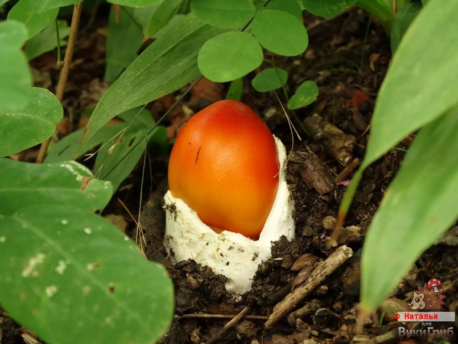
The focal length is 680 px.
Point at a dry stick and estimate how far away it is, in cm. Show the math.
Position in the image: (220, 316)
Endpoints: (173, 315), (268, 317)
Span in pixels = √((268 - 173)² + (317 - 315)²) = 95 px
Actual span ≈ 4.0 cm
Depth = focal length × actual span / span in pixels = 680 × 4.0 / 95 = 28.6 cm
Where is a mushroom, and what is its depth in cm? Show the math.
Position in the image: (227, 193)
Endpoints: (227, 100), (228, 290)
Span in pixels = √((228 - 227)² + (290 - 100)²) = 190 px
Actual span ≈ 8.1 cm
Depth = focal length × actual span / span in pixels = 680 × 8.1 / 190 = 29.0 cm
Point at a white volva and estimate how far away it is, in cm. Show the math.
Position in the image: (227, 242)
Endpoints: (168, 252), (292, 219)
Span in pixels = √((292 - 168)² + (252 - 219)²) = 128 px
Actual span ≈ 5.5 cm
Depth = focal length × actual span / span in pixels = 680 × 5.5 / 128 = 29.2 cm
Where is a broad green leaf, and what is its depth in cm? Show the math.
Position in the image: (154, 72)
Endpoints: (73, 155), (209, 25)
Span in pixels = √((209 - 73)² + (155 - 25)²) = 188 px
Actual span ≈ 8.6 cm
Depth = focal length × actual span / span in pixels = 680 × 8.6 / 188 = 31.1 cm
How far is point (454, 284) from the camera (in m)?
0.257
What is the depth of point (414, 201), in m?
0.213
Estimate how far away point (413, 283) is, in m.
0.265
